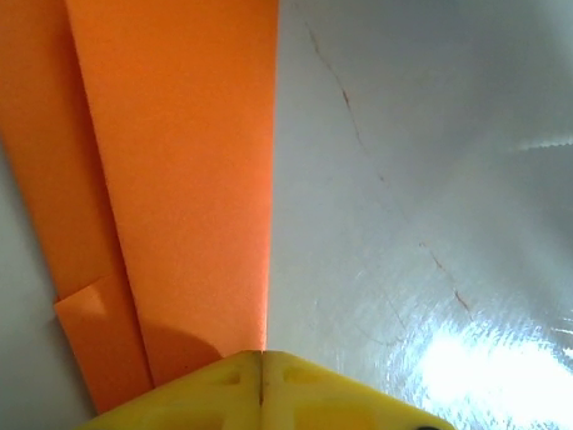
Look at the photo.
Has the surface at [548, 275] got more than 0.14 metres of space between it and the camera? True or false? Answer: True.
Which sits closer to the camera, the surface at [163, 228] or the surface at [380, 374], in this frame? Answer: Looks like the surface at [163, 228].
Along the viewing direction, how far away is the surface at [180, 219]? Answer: Maybe 0.082 metres.
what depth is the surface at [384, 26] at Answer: Depth: 0.134 metres.
